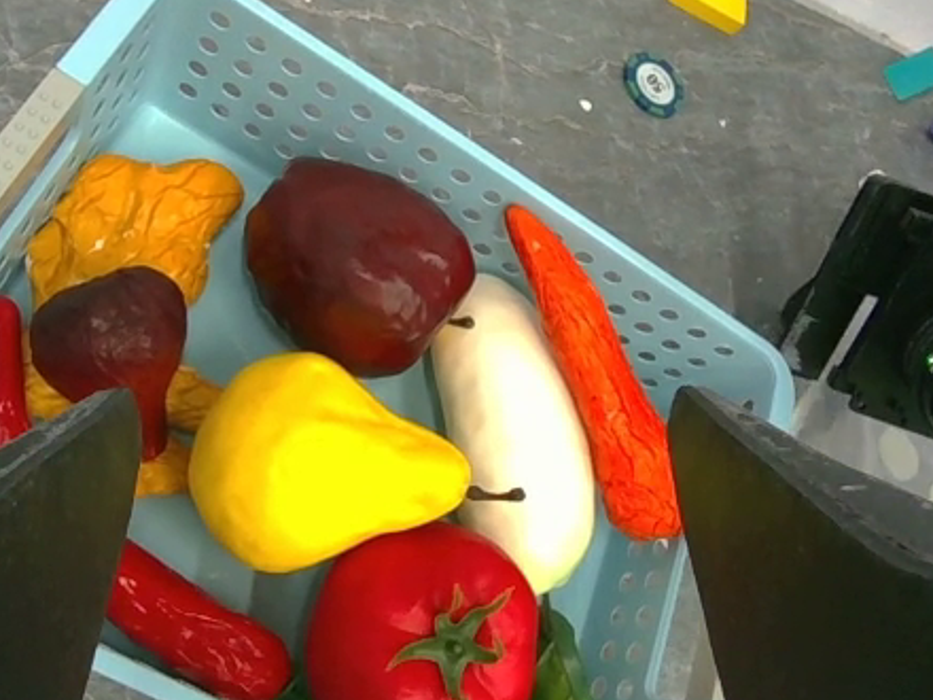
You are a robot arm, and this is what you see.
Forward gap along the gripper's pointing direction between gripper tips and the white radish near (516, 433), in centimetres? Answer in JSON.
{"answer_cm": 10}
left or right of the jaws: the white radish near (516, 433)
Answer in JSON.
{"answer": "right"}
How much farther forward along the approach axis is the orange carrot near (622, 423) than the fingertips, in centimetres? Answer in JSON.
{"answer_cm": 10}
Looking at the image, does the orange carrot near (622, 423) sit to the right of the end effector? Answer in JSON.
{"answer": true}
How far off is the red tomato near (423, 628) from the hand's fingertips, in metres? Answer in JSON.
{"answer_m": 0.17}
